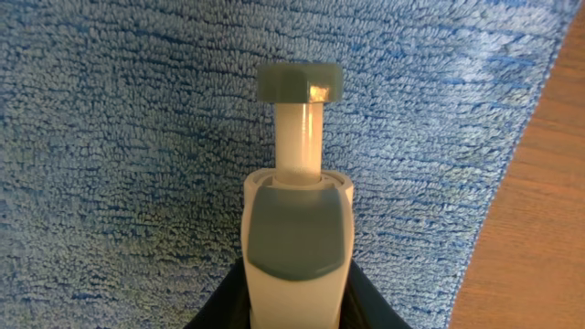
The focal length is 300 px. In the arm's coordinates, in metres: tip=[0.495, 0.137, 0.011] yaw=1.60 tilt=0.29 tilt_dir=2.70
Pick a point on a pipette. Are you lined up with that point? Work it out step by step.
Pipette: pixel (297, 247)
Where the gripper would land: (283, 250)
Gap right in the image ≈ 0.001 m
Gap up in the image ≈ 0.023 m
Image right, in the arm's axes = (cos(yaw), sin(yaw)) = (cos(1.60), sin(1.60)) = (-0.029, 1.000)
Image up, in the arm's axes = (-sin(yaw), cos(yaw)) = (-1.000, -0.029)
Move = gap right × image right + gap up × image up = 0.001 × (-0.029, 1.000) + 0.023 × (-1.000, -0.029) = (-0.023, 0.000) m
Goal = tip + move = (0.495, 0.137) + (-0.023, 0.000) = (0.472, 0.137) m
Length of the move = √((-0.023)² + 0.000²) = 0.023 m
Lined up (within 0.02 m)? 0.023 ≥ 0.02, so no
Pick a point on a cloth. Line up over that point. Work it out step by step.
Cloth: pixel (120, 164)
Where the gripper would land: (283, 250)
Gap right in the image ≈ -0.056 m
Gap up in the image ≈ 0.034 m
Image right, in the arm's axes = (cos(yaw), sin(yaw)) = (cos(1.60), sin(1.60)) = (-0.029, 1.000)
Image up, in the arm's axes = (-sin(yaw), cos(yaw)) = (-1.000, -0.029)
Move = gap right × image right + gap up × image up = -0.056 × (-0.029, 1.000) + 0.034 × (-1.000, -0.029) = (-0.032, -0.057) m
Goal = tip + move = (0.495, 0.137) + (-0.032, -0.057) = (0.463, 0.080) m
Length of the move = √((-0.032)² + (-0.057)²) = 0.065 m
Lined up to begin with (within 0.02 m)? 0.065 ≥ 0.02, so no
